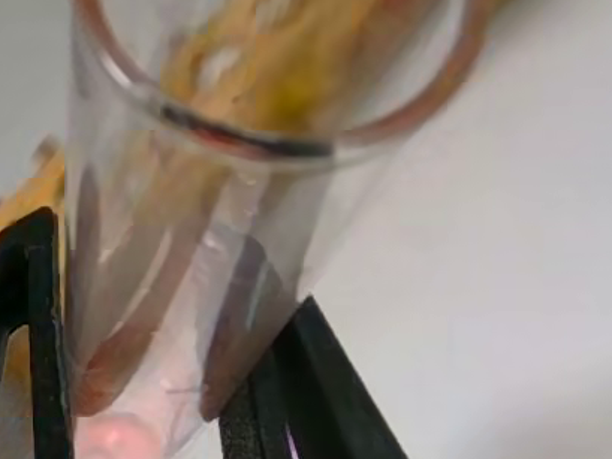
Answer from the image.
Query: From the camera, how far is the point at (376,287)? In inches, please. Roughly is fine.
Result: 15 in.
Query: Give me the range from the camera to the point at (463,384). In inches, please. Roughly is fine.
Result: 14 in.
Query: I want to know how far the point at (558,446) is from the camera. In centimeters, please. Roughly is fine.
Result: 35 cm.
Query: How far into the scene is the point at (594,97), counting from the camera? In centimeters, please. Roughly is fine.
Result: 40 cm.
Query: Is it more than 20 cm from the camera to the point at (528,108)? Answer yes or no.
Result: Yes.
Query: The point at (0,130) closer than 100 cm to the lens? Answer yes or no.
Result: Yes.
